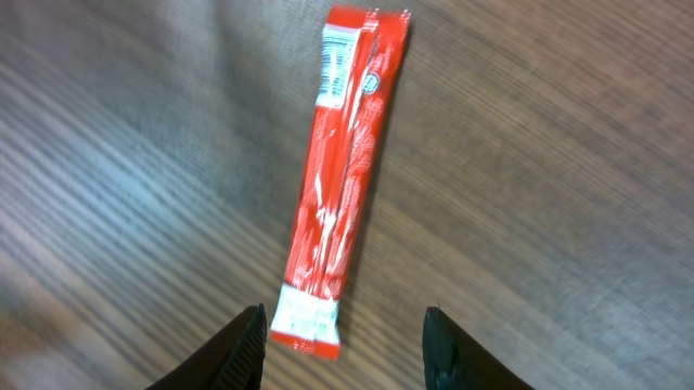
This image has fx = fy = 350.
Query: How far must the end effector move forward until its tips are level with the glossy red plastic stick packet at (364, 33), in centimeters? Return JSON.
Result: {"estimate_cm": 8.5}
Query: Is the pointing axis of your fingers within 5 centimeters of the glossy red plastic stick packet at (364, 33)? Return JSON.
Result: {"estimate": false}
